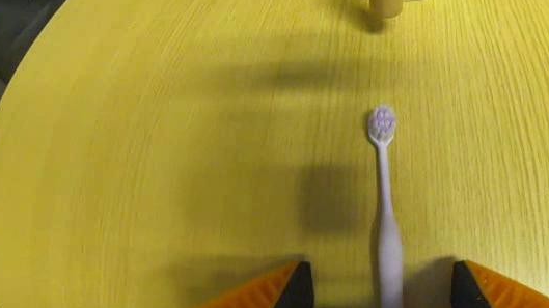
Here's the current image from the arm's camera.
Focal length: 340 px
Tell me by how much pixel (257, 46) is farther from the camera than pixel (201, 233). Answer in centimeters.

About 4.6 cm

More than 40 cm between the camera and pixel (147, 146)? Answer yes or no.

No

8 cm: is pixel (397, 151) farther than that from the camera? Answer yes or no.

Yes

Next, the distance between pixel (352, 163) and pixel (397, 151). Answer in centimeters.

About 2.4 cm

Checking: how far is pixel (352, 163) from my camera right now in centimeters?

About 16.5 cm

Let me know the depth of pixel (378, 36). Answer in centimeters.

About 19.5 cm

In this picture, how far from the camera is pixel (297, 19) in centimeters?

About 22.1 cm

